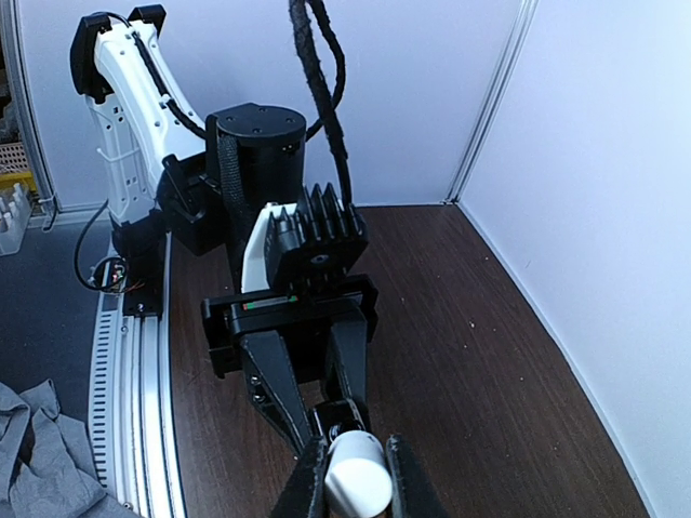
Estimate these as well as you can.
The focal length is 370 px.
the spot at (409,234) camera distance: 32.1 inches
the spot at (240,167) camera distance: 8.2 inches
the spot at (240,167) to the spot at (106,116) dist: 11.5 inches
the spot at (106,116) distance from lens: 13.9 inches
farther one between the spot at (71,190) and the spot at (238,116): the spot at (71,190)
